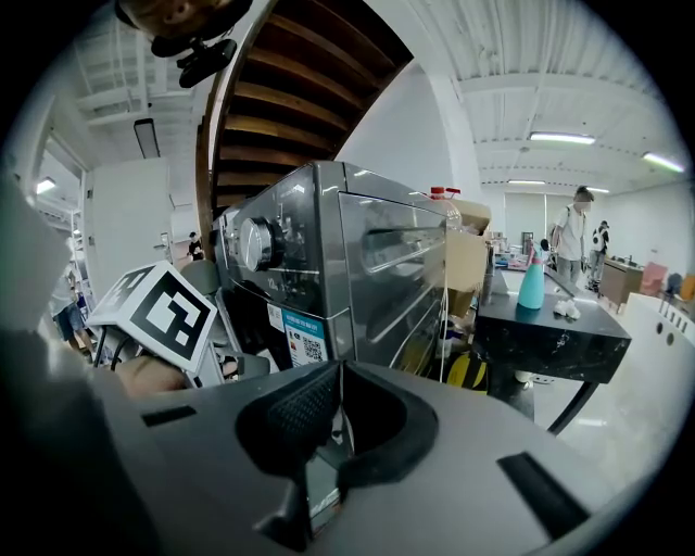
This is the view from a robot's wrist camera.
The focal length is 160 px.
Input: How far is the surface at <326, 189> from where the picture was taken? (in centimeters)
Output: about 11.9 cm
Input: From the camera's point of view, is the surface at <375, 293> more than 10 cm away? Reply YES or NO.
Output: YES
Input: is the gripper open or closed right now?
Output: Looks closed.
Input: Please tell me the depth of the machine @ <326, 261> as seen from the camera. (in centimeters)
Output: about 12.9 cm
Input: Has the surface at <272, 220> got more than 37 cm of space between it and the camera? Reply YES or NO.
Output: NO
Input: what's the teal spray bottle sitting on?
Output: It's standing on the black table on the right.
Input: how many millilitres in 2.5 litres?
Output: 2.5 litres is 2500 millilitres.
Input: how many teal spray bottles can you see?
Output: Just one.
